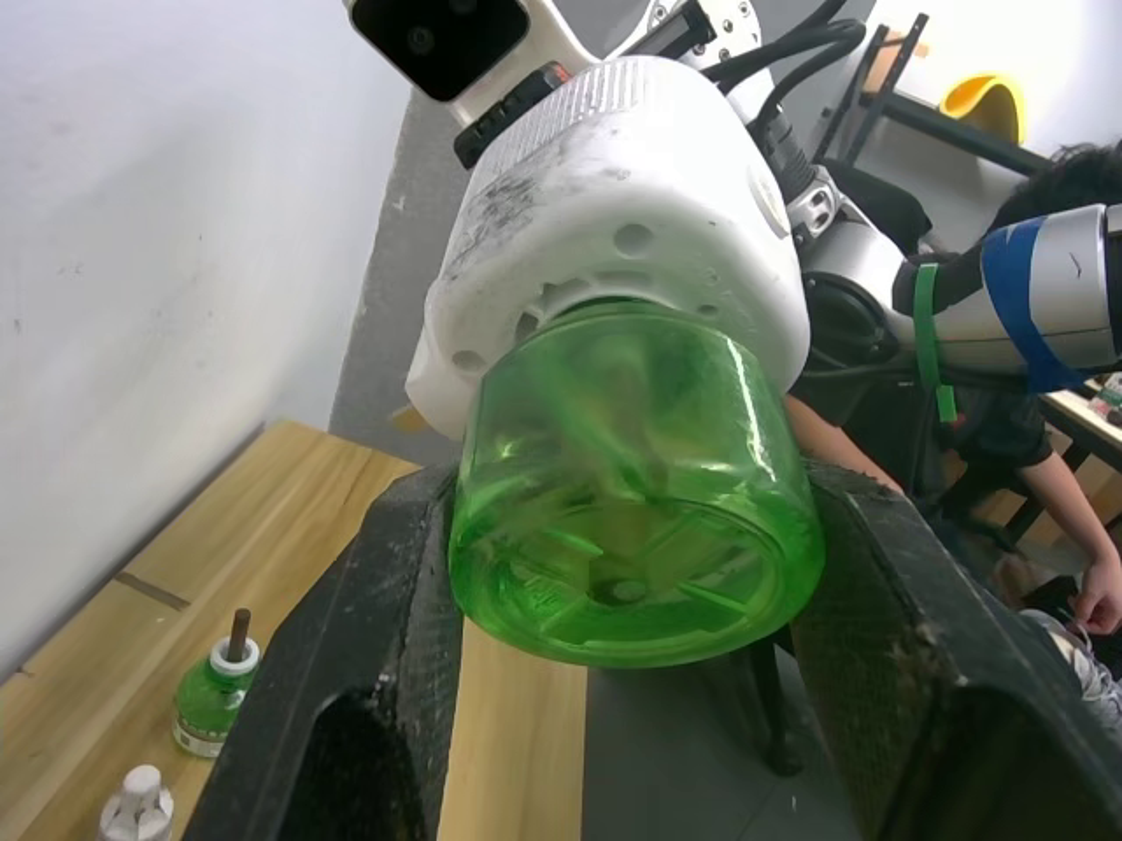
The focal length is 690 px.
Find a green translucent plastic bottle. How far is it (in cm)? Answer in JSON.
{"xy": [637, 521], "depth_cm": 7.4}
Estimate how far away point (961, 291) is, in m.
0.29
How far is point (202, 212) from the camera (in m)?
0.40
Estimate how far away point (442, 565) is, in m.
0.08
